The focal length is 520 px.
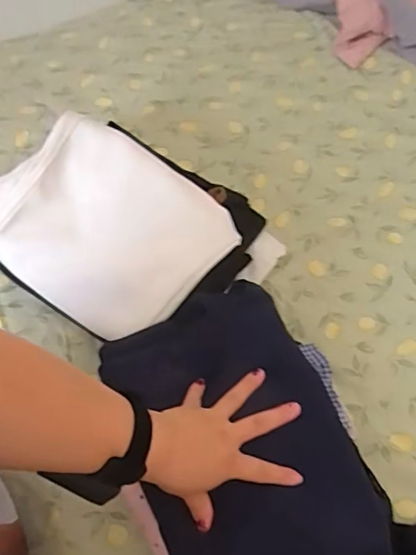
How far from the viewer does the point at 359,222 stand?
72.5 centimetres

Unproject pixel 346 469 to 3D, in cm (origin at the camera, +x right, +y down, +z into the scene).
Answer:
(13.7, 19.0, 49.3)

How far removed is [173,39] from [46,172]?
384 millimetres

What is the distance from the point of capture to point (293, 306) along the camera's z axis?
68.6cm

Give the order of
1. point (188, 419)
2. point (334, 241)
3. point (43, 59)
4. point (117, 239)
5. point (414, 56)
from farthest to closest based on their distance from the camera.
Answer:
point (43, 59) > point (414, 56) > point (334, 241) > point (117, 239) > point (188, 419)

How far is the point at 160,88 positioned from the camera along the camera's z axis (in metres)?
0.856

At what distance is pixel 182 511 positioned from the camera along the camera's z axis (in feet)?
1.649

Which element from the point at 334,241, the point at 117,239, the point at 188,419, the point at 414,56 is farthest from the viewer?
the point at 414,56

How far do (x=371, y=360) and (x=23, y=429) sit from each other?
445 millimetres

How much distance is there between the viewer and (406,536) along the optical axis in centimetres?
52.2

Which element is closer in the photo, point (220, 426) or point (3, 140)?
point (220, 426)

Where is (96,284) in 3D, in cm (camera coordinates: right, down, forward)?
(-13.3, 1.1, 65.6)

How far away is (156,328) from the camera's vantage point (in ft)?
2.008

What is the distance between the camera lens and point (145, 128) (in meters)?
0.826

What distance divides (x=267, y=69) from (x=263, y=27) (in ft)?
0.357

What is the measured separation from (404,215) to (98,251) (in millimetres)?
412

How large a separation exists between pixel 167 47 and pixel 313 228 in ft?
1.357

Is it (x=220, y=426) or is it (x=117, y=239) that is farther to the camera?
(x=117, y=239)

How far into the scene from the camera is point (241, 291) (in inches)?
23.52

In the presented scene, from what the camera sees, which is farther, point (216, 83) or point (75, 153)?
point (216, 83)

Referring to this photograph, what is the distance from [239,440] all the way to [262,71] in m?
0.615

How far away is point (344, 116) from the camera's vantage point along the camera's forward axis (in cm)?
81.5

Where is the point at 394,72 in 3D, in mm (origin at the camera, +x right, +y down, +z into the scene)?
(297, -320, 839)
